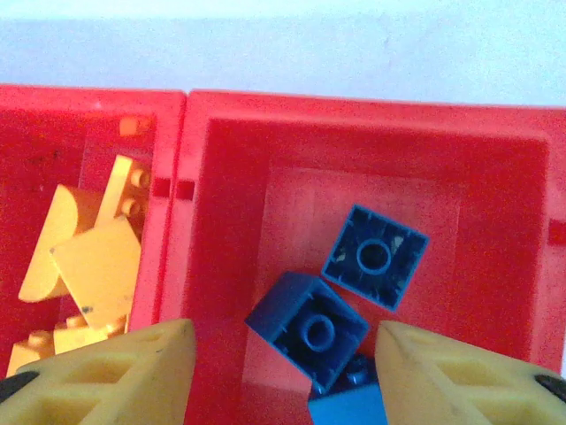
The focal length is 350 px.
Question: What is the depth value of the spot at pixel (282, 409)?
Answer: 7.0 inches

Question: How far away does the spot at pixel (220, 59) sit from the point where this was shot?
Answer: 8.0 inches

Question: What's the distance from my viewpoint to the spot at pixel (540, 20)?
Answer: 6.6 inches

